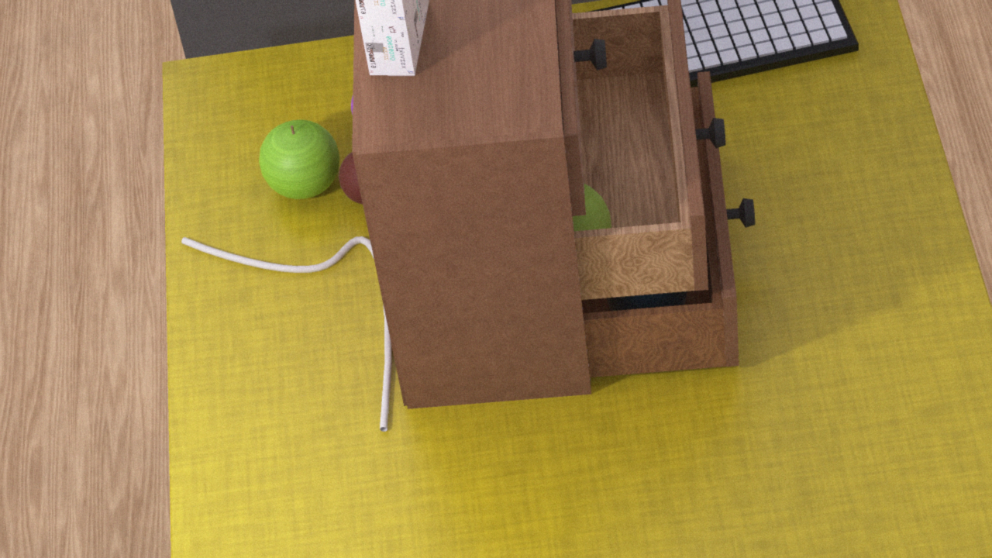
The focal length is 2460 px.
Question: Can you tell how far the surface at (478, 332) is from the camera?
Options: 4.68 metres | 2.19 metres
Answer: 2.19 metres

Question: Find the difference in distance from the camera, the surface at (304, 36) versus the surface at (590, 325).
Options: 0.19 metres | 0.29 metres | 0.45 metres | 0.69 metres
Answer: 0.69 metres

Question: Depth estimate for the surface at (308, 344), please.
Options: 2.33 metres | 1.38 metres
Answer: 2.33 metres

